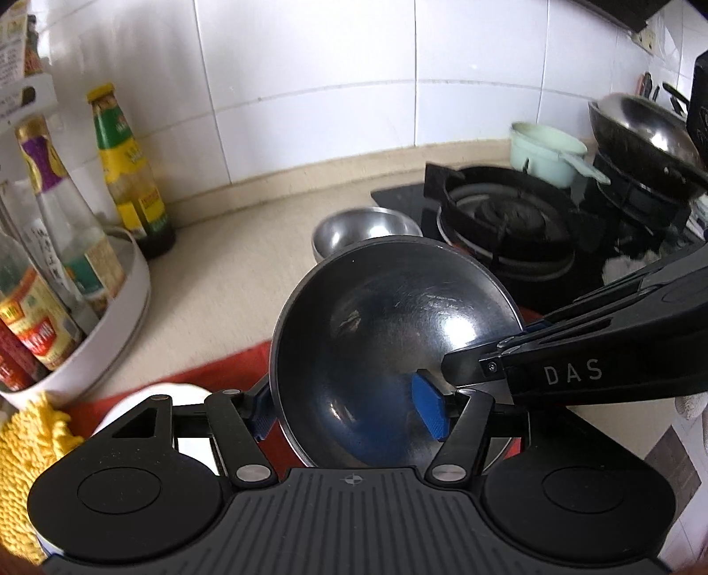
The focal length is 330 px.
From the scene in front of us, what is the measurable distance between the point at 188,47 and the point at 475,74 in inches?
18.83

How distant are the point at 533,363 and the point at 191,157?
50.6cm

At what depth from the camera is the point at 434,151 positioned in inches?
21.75

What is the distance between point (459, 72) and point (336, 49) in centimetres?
22.9

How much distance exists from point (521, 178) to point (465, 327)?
40.2 centimetres

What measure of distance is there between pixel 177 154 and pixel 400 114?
14.44 inches

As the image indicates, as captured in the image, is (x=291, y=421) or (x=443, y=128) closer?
(x=291, y=421)

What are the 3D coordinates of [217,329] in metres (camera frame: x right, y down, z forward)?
(-0.144, 0.034, 0.330)

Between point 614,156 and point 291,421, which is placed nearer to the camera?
point 291,421

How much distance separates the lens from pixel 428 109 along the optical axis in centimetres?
50.4

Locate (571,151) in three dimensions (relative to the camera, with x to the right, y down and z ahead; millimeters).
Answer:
(422, -281, 489)

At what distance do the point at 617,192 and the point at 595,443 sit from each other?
0.65 m

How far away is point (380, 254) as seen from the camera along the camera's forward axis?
14.7 cm

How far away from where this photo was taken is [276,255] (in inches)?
16.23

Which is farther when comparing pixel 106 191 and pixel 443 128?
pixel 443 128

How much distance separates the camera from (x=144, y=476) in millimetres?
51

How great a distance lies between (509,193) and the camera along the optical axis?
0.46 metres

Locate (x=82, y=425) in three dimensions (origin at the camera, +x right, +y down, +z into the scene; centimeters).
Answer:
(-27.8, 13.2, 23.6)

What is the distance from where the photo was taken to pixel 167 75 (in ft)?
1.07

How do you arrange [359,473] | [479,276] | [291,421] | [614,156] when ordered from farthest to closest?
[614,156], [479,276], [291,421], [359,473]

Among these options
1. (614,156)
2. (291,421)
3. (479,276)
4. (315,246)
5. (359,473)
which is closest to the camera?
(359,473)

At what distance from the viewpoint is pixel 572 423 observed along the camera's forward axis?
7.0 centimetres

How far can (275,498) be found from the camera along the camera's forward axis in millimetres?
52
